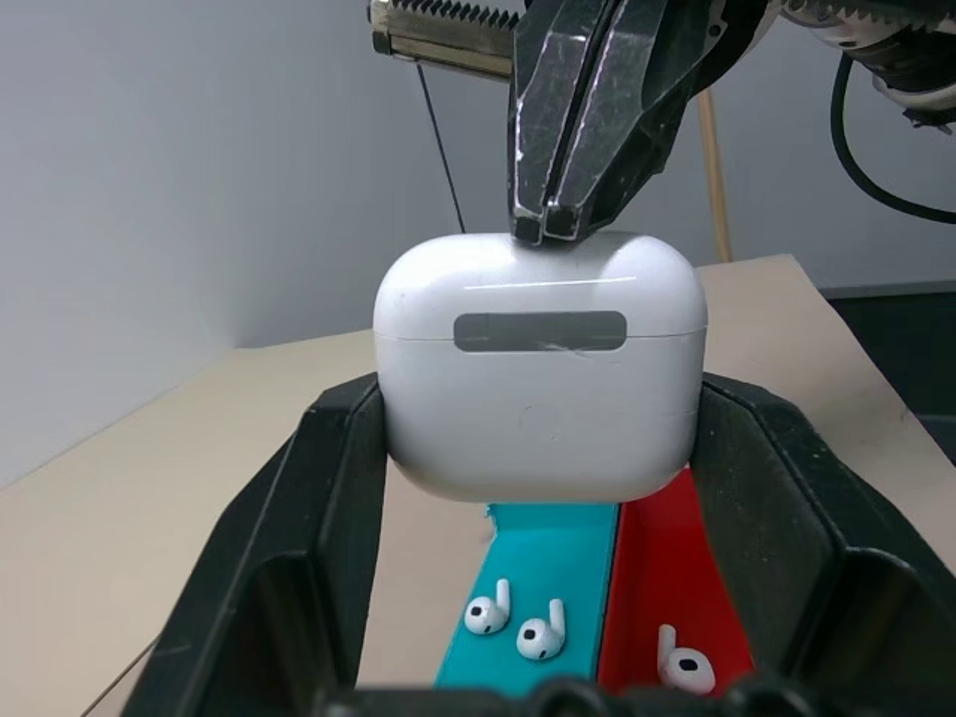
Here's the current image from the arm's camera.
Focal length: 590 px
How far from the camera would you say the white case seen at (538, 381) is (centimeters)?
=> Estimated at 8.7 cm.
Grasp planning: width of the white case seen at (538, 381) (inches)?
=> 1.9 in wide.
